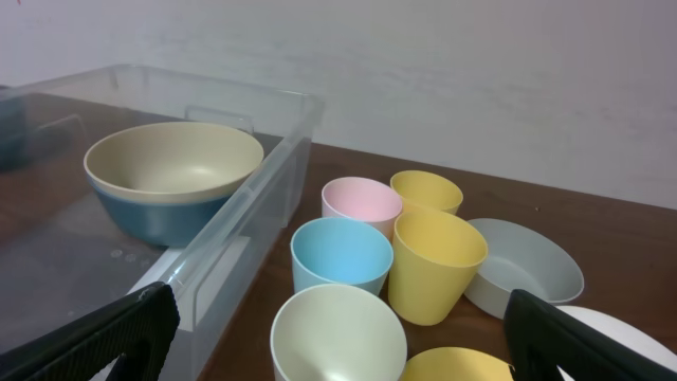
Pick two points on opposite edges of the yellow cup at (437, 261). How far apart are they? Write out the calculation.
Actual size ≈ 9.9 cm
Endpoints: (430, 324), (444, 212)
Size in pixels = √((444 − 430)² + (324 − 212)²) = 113 px
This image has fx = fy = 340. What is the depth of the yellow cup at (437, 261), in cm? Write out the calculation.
Distance = focal length × actual size ÷ size in pixels = 340 × 9.9 ÷ 113 = 29.8 cm
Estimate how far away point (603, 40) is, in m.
0.474
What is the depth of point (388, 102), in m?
0.569
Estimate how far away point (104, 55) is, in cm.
62.0
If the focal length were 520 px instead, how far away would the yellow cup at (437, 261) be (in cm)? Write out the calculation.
Distance = focal length × actual size ÷ size in pixels = 520 × 9.9 ÷ 113 = 45.6 cm
